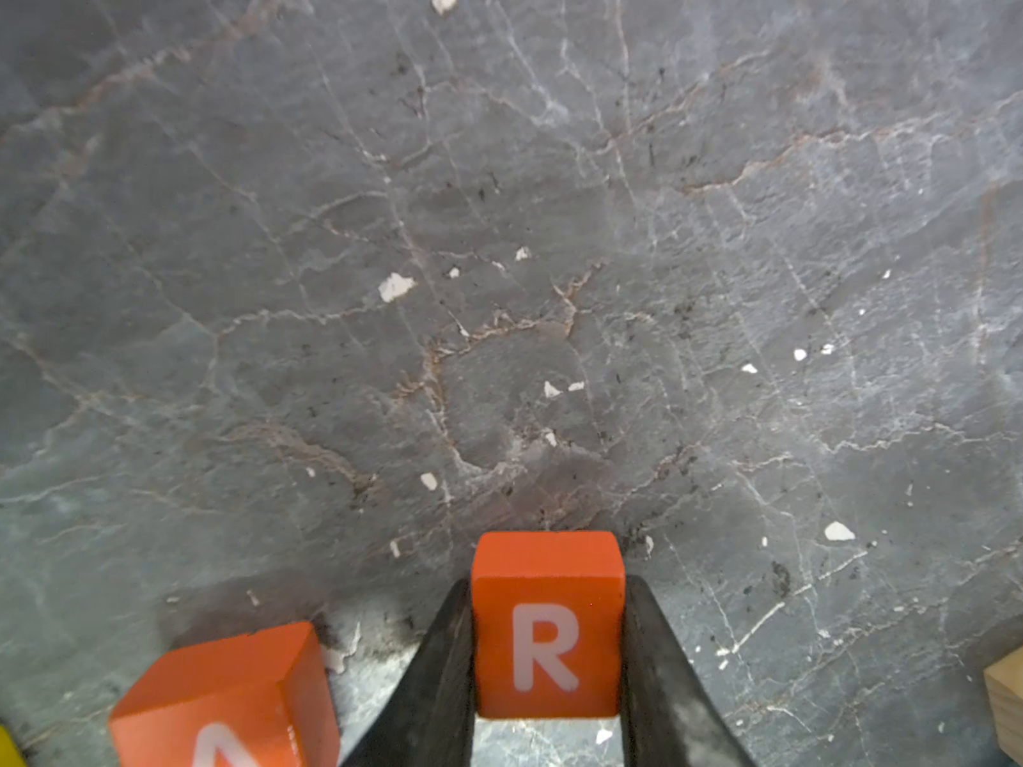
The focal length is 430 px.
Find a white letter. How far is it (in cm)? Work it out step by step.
Location: (527, 613)
Edge pixels: (513, 647), (573, 647)
Apparent span = 573 - 513 = 60 px
True span ≈ 1.1 cm
Depth = focal length × true span / apparent span = 430 × 1.1 / 60 = 7.9 cm
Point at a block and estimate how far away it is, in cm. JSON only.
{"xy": [545, 579], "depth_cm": 8.1}
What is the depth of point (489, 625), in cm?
8.2
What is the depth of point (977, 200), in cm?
10.5
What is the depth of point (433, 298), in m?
0.09
